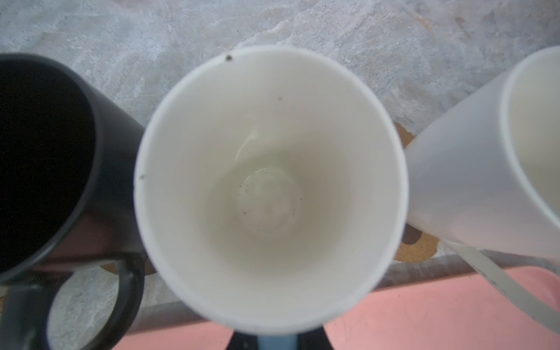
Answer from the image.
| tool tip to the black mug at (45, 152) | 6 inches |
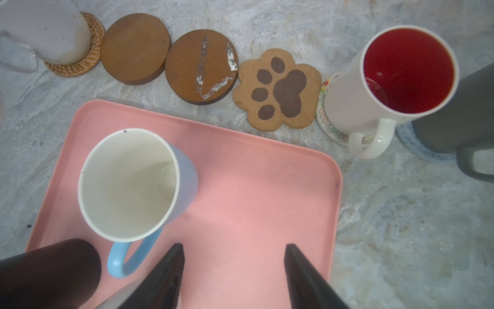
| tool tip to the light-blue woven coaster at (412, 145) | 11 inches |
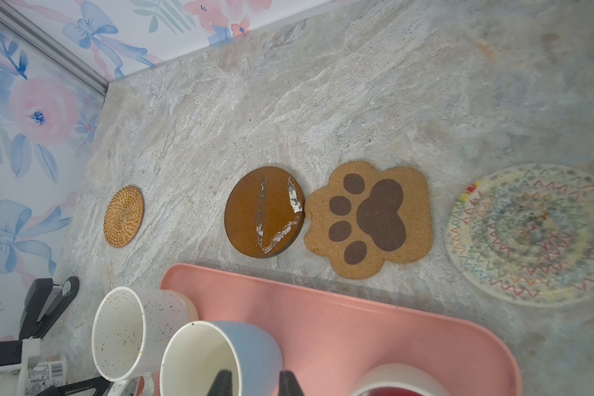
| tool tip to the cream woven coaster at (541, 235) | 10 inches |
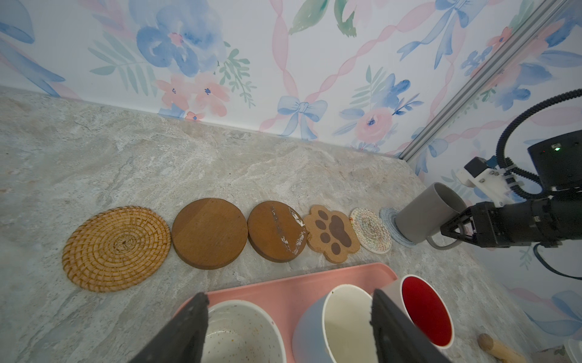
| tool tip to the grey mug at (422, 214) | 17 inches |
